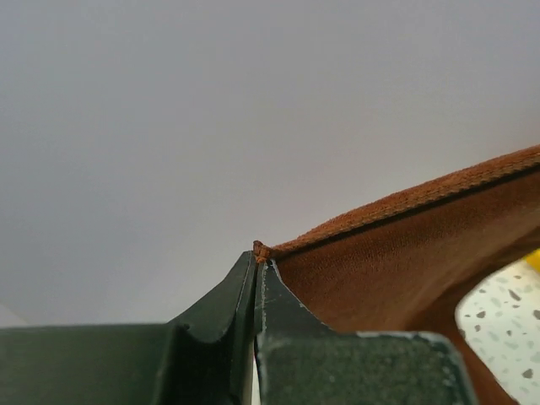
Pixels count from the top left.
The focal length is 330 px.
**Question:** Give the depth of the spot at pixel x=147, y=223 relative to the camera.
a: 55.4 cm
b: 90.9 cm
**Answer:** a

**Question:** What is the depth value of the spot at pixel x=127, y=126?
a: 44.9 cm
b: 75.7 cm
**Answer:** a

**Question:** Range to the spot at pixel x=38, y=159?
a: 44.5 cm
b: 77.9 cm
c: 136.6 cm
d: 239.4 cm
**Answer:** a

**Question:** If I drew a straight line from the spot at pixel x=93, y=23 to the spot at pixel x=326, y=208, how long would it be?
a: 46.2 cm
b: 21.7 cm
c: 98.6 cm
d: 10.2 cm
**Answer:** a

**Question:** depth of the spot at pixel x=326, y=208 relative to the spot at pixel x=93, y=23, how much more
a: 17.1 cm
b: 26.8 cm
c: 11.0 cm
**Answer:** b

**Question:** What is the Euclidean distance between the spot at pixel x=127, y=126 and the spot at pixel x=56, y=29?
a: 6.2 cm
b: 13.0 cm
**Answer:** b

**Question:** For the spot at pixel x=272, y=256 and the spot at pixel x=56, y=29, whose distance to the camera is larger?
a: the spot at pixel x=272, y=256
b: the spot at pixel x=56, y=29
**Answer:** b

